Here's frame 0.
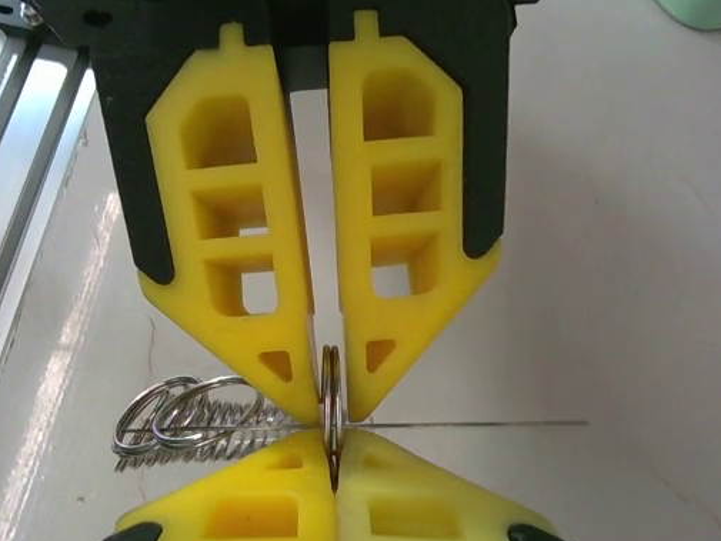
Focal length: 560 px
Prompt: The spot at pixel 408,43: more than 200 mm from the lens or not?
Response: No

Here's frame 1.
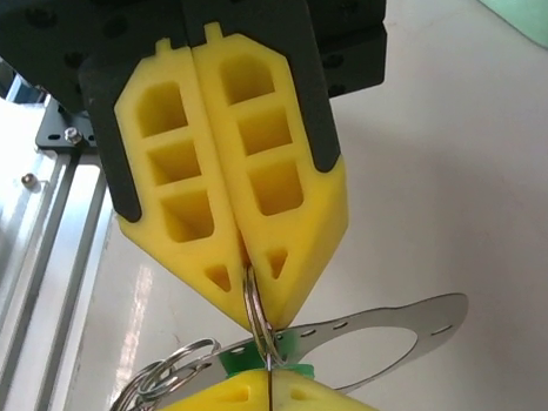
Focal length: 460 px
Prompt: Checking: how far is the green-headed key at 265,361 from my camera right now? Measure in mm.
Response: 97 mm

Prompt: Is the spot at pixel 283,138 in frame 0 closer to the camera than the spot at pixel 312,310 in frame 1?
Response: Yes

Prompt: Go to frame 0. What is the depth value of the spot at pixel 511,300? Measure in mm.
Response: 315 mm

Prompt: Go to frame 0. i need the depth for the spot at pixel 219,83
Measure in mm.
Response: 80 mm

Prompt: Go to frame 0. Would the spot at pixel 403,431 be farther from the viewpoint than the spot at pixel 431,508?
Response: Yes

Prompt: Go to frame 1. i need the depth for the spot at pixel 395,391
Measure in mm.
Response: 277 mm

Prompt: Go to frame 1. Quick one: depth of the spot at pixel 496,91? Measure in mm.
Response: 404 mm

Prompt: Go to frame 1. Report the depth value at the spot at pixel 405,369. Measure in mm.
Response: 284 mm

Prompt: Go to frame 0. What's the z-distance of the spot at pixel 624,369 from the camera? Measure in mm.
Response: 314 mm

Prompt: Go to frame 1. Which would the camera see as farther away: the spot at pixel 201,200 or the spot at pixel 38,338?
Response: The spot at pixel 38,338

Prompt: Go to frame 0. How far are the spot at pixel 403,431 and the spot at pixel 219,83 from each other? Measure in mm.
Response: 232 mm

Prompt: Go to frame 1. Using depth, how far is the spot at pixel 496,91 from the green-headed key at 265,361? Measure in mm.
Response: 386 mm

